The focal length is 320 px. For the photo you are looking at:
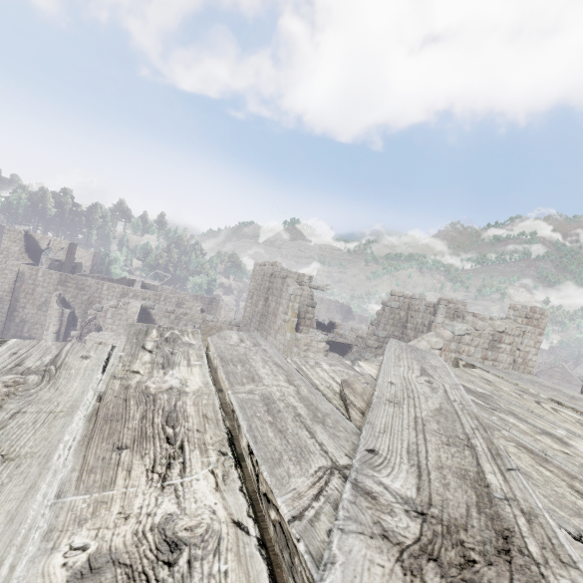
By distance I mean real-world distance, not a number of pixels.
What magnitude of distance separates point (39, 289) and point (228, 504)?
34607 mm

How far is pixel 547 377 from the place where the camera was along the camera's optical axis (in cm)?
5701

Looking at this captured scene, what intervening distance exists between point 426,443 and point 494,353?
1727 cm

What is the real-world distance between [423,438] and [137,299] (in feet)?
99.4

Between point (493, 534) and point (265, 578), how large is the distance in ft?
1.88

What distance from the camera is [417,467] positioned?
1009mm

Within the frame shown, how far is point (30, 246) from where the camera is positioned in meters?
43.1

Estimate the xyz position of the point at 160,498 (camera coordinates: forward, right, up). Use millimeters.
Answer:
(960, -400, -640)

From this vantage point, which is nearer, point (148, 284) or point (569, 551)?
point (569, 551)

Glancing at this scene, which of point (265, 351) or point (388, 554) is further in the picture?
point (265, 351)

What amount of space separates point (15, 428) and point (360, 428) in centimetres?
147

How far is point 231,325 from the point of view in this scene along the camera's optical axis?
30264mm

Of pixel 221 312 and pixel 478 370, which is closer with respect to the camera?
pixel 478 370

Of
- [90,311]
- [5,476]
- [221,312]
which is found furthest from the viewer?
[221,312]

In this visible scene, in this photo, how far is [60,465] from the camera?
105 cm

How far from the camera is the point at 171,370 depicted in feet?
6.19

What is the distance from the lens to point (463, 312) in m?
19.6

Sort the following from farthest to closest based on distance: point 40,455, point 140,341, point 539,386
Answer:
point 539,386
point 140,341
point 40,455

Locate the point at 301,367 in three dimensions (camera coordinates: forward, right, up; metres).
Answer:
(2.44, 0.08, -0.59)

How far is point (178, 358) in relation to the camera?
2.07m

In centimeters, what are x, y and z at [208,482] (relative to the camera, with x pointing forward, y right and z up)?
(105, -28, -65)

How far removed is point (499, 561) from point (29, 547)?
1.10m

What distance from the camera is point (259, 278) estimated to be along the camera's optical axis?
29704 millimetres
